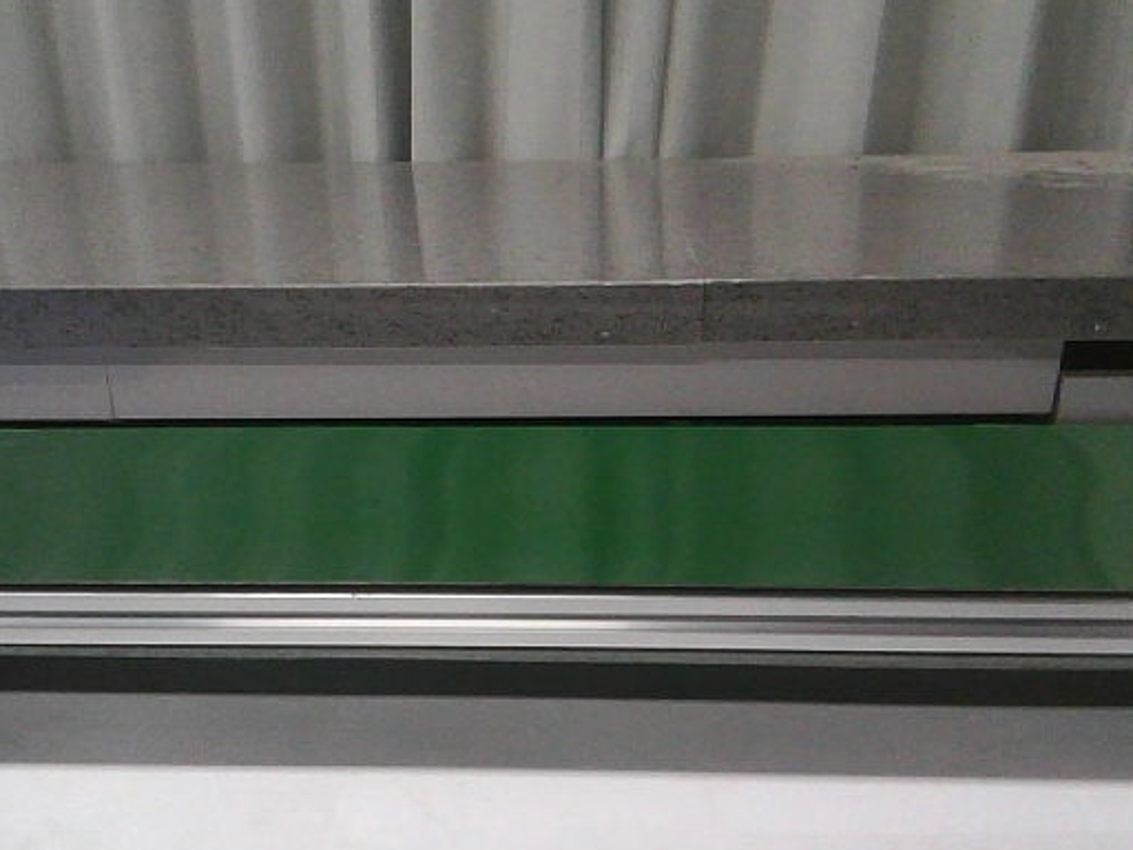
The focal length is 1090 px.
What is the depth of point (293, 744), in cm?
39.3
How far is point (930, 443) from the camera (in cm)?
46.4
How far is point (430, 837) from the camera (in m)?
0.347
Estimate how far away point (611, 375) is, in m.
0.684
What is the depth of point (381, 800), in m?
0.364
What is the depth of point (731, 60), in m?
1.213
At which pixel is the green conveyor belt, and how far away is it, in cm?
(1125, 505), 39.8 cm
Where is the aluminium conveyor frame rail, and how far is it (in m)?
(698, 623), 0.360 m
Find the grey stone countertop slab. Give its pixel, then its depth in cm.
(271, 251), 129.0 cm
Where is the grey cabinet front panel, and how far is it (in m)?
(755, 381), 0.679 m
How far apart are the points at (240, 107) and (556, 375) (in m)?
0.756
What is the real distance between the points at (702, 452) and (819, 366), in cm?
25.4
